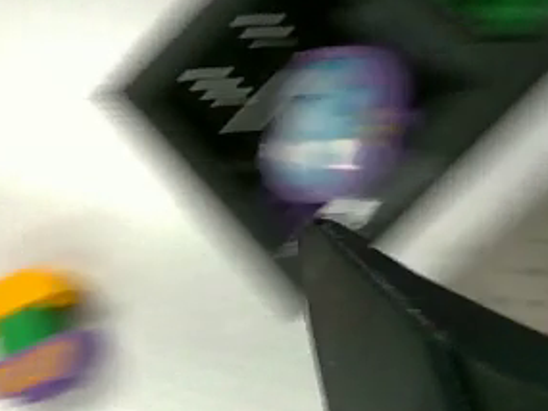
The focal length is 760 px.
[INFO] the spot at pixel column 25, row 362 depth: 361 millimeters
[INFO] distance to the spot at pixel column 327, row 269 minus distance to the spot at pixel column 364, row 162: -154 millimeters
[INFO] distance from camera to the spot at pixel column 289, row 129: 297 millimeters
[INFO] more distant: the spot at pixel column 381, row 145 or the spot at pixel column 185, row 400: the spot at pixel column 185, row 400
